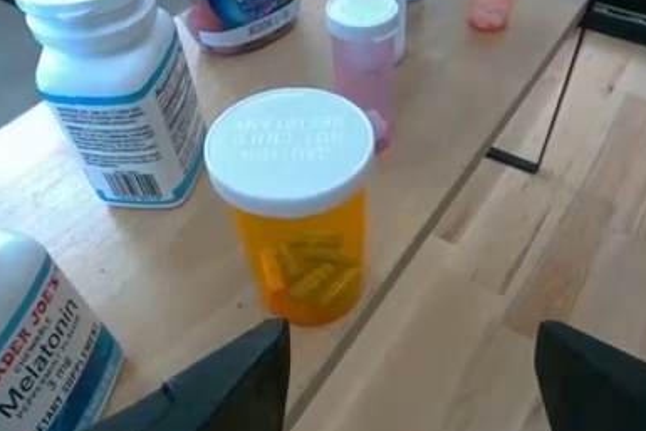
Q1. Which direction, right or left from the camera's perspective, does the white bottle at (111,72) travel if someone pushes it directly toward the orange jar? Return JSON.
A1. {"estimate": "right"}

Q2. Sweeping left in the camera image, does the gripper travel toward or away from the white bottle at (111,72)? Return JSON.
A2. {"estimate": "toward"}

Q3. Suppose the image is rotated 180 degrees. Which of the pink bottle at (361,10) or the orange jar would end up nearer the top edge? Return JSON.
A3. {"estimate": "the orange jar"}

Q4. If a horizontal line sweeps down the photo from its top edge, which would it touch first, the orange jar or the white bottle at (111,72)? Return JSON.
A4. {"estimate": "the white bottle"}

